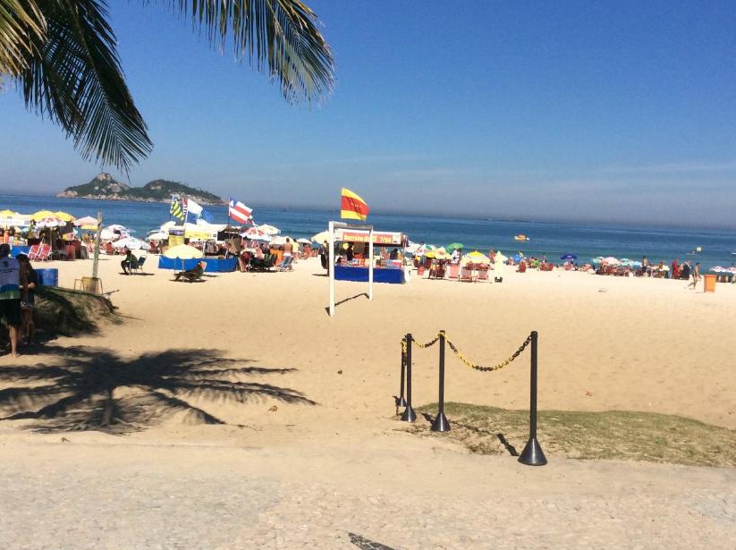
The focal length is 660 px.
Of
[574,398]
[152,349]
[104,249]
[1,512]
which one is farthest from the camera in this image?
[104,249]

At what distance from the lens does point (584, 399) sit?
846cm

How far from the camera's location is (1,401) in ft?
23.6

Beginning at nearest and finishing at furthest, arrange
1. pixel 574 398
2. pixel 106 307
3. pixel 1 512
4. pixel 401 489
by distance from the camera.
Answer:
pixel 1 512
pixel 401 489
pixel 574 398
pixel 106 307

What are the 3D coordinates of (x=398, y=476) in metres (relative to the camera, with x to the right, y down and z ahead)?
(0.22, 1.42, 4.69)

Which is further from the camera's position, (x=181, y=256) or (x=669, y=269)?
(x=669, y=269)

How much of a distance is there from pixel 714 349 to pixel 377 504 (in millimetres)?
10137

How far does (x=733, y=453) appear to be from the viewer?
5590mm

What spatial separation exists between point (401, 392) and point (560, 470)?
2744 mm

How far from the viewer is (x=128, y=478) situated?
437 centimetres

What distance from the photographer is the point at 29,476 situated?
4.35 m

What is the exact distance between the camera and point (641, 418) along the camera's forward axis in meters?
6.83

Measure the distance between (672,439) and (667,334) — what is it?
8211 millimetres

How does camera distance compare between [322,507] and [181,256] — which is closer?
[322,507]

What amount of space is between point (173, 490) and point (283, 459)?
978 millimetres

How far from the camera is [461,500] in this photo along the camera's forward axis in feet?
13.8

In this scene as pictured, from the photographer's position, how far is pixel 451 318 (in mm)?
14867

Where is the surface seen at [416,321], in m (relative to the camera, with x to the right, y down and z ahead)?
(1.06, 1.01, 14.35)

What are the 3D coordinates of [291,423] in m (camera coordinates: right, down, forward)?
(-0.79, 1.53, 6.89)

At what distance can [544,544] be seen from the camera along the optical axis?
3.52m

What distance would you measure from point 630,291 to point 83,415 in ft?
65.1

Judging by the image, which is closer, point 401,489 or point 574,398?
point 401,489

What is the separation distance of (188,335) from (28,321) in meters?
2.70
